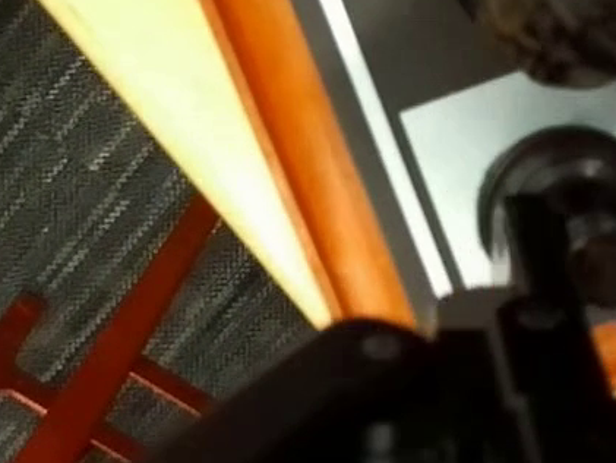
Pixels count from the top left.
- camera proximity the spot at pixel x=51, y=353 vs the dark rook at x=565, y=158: the dark rook at x=565, y=158
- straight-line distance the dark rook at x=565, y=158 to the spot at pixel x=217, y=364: 1261 millimeters
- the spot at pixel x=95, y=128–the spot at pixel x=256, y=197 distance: 1130 millimeters
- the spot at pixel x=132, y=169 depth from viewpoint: 1339 millimeters
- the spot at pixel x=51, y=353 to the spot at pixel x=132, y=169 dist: 285 millimeters
